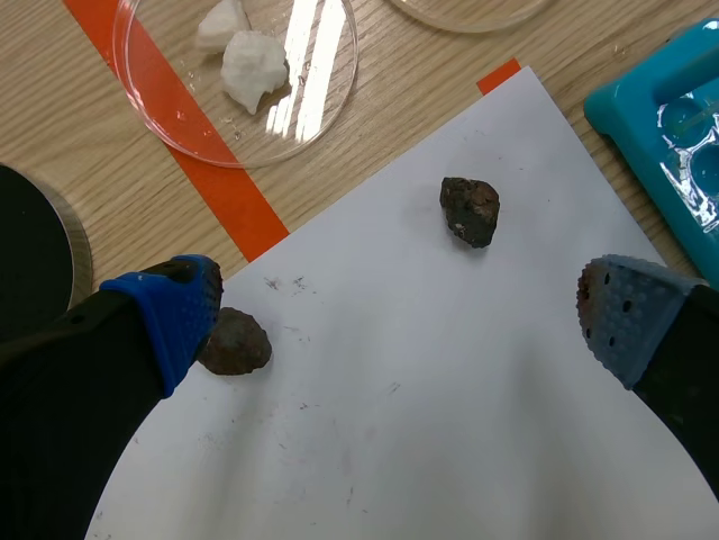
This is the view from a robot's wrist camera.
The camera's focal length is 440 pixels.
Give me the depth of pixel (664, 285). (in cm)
That's 8.3 centimetres.

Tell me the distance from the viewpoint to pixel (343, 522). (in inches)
I'd say 6.9 inches.

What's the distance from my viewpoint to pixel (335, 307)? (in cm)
It's about 17.6 centimetres away.

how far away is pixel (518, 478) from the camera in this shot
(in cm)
That's 17.8 centimetres.

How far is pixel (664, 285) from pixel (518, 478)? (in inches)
They're about 4.9 inches apart.

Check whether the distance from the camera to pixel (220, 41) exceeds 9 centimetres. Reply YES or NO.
YES.

